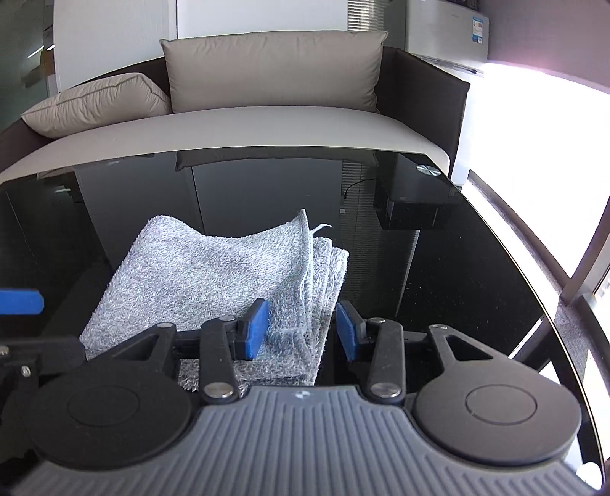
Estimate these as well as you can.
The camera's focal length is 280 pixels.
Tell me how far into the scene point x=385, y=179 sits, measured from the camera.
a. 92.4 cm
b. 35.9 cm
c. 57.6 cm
b
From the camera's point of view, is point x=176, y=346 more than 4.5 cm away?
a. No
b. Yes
b
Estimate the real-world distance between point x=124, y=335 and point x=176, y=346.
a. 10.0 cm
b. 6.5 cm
b
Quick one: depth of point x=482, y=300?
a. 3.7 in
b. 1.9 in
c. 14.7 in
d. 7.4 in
d
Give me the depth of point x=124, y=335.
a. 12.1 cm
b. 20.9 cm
a
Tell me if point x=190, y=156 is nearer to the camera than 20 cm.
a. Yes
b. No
b
